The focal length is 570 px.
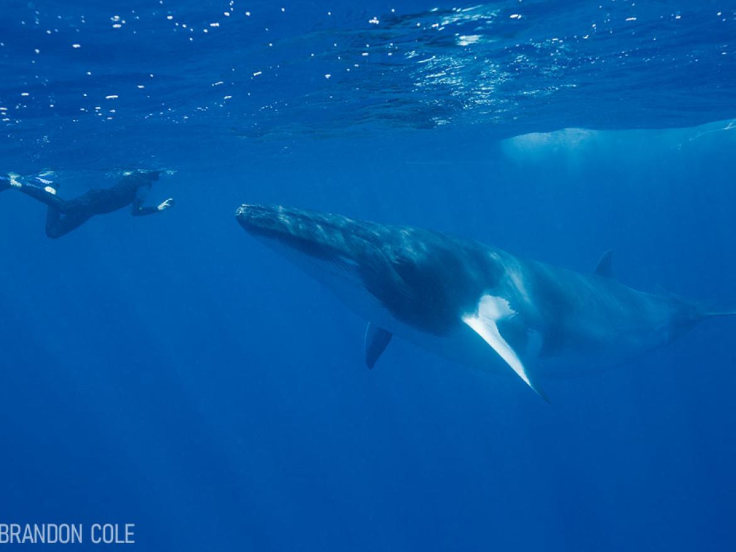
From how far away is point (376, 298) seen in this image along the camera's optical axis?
270 inches

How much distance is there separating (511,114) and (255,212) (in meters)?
18.3

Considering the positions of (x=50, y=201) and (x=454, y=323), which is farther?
(x=50, y=201)

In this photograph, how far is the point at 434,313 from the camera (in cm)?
706

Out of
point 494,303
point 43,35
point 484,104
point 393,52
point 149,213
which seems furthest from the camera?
point 484,104

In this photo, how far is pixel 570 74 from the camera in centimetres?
1562

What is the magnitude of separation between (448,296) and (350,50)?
7478 millimetres

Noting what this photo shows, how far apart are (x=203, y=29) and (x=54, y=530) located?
29525 millimetres

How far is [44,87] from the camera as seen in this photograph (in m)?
13.5

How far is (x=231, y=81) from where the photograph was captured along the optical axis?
574 inches

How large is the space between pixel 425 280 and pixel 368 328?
119 inches

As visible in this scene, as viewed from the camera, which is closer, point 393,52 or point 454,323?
point 454,323

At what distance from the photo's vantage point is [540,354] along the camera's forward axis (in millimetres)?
8989

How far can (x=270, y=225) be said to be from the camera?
613 centimetres

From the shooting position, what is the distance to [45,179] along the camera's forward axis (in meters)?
30.0

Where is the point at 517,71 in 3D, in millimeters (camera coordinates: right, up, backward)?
(3943, 5402, -15016)

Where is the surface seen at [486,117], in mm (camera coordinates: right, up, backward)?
(4737, 6366, -22795)

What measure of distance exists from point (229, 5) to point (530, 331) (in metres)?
7.05

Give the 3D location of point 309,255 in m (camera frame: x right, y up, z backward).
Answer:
(-0.64, 0.23, -6.31)

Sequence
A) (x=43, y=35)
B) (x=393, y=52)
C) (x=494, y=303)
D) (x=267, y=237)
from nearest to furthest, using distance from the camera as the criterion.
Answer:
(x=267, y=237) → (x=494, y=303) → (x=43, y=35) → (x=393, y=52)

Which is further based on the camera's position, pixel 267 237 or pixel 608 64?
pixel 608 64

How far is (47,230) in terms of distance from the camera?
1590 centimetres

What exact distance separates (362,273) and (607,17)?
8.06 metres
